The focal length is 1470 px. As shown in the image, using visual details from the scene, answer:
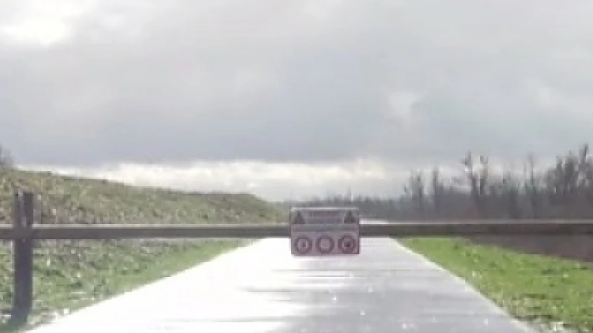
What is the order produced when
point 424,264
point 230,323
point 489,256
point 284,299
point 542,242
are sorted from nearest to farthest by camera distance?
point 230,323
point 284,299
point 424,264
point 489,256
point 542,242

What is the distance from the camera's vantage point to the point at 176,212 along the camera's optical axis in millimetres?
69972

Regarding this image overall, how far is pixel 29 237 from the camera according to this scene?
801 inches

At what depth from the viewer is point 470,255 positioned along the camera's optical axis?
4457cm

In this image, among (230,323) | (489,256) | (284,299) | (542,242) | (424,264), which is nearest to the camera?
(230,323)

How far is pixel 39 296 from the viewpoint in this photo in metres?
22.9

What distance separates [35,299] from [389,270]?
10986mm

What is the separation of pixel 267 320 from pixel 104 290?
759 cm

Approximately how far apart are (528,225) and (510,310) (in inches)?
47.3

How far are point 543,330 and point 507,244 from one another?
5276cm

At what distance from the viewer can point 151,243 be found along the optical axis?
146 ft

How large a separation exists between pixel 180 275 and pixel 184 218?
37140 mm

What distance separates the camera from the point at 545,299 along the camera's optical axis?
2276 cm

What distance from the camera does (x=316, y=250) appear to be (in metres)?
19.7

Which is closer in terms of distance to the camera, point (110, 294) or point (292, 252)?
point (292, 252)

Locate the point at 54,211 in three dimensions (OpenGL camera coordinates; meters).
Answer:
(-7.25, -1.36, -44.24)

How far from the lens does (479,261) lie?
3992 cm

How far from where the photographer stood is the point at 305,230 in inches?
783

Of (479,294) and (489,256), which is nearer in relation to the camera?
(479,294)

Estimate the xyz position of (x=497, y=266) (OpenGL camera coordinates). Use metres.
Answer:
(4.97, -2.48, -36.29)

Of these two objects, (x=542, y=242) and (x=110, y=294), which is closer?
(x=110, y=294)

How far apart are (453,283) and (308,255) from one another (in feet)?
26.5

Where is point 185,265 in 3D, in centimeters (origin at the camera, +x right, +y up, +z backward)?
(-271, -243, -3587)
